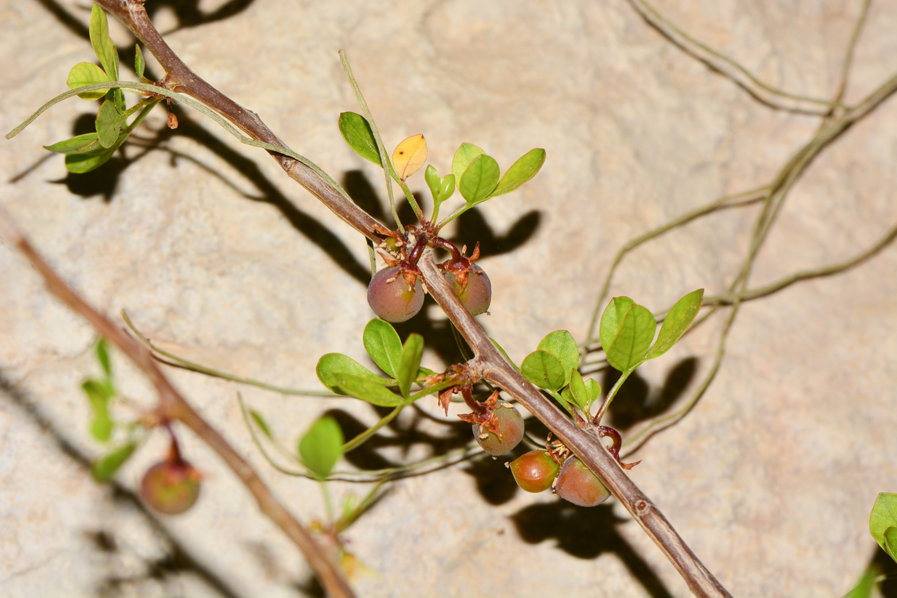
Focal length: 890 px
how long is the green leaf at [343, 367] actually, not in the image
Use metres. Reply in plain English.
The span of the green leaf at [343, 367] along its longest direction is 0.013 m.
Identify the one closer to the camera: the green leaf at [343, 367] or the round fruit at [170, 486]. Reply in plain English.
Between the green leaf at [343, 367] and the round fruit at [170, 486], the one that comes first in depth is the round fruit.
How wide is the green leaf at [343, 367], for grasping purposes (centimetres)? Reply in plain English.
For the green leaf at [343, 367], the width is 0.6 cm.
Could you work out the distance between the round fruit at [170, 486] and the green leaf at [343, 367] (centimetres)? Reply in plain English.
The green leaf at [343, 367] lies at a distance from the round fruit at [170, 486] of about 3.5 cm.
